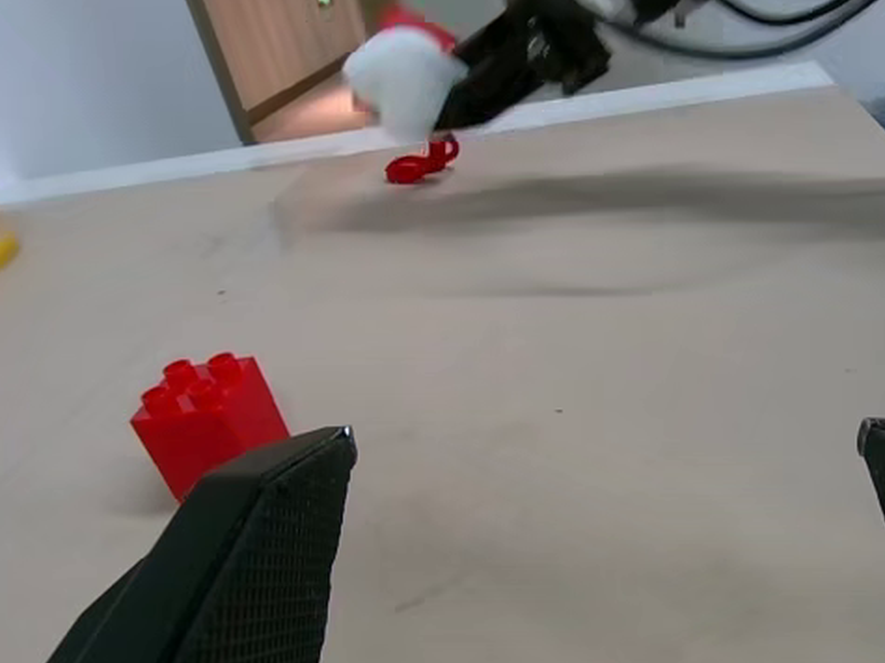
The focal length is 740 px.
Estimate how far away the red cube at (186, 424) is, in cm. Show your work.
Actual size ≈ 4.1 cm
Endpoints: (145, 448), (263, 380)
Size in pixels = √((263 − 145)² + (448 − 380)²) = 136 px
Depth = focal length × actual size ÷ size in pixels = 740 × 4.1 ÷ 136 = 22.3 cm
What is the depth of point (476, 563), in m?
0.206
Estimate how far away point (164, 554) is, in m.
0.067
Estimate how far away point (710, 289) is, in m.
0.315
